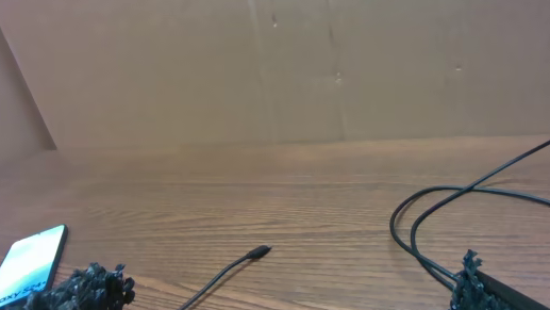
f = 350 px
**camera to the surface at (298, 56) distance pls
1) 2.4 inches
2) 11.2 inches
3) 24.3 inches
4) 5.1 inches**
3

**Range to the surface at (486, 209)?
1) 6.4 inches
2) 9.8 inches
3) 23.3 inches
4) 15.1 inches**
4

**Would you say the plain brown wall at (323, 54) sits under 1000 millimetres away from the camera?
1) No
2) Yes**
2

